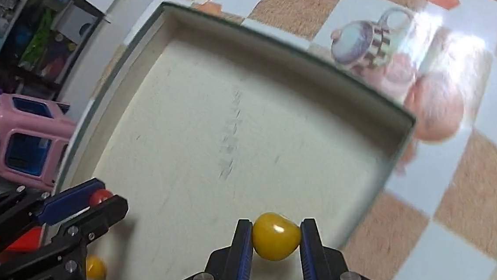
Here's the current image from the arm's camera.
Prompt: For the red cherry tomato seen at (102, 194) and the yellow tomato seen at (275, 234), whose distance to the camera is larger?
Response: red cherry tomato

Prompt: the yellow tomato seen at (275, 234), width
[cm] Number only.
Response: 2.0

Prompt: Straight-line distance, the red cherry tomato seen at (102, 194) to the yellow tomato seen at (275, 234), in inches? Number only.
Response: 5.2

